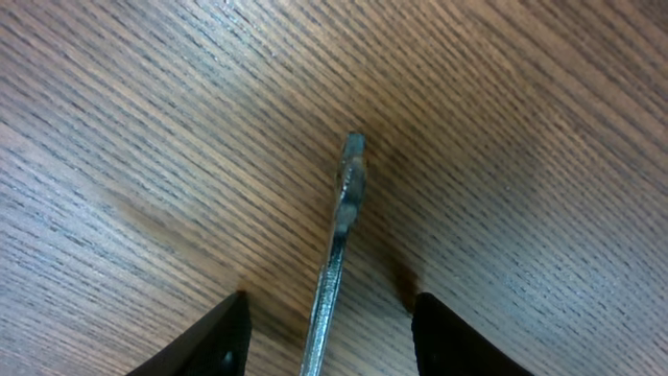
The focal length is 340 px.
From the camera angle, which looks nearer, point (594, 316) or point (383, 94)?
point (383, 94)

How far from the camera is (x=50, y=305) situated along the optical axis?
0.321ft

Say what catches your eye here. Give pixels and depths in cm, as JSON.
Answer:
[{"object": "table", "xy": [522, 124], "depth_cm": 8.9}]

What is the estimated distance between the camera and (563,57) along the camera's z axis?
3.34 inches

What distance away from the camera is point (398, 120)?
0.287ft

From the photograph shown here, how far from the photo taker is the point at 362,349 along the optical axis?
4.23 inches

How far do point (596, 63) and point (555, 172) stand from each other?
2.9cm

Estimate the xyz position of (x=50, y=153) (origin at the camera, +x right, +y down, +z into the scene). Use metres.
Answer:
(-0.073, -0.009, 0.086)

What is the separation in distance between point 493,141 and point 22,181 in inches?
4.90

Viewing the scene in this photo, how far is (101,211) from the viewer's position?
0.091m

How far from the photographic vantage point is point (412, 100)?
0.086 metres

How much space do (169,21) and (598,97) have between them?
0.359 ft

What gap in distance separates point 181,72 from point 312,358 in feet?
0.292

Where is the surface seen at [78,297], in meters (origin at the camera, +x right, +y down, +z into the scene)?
(-0.074, 0.031, 0.098)

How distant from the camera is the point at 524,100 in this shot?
8.8 cm

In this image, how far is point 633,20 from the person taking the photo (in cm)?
8.3
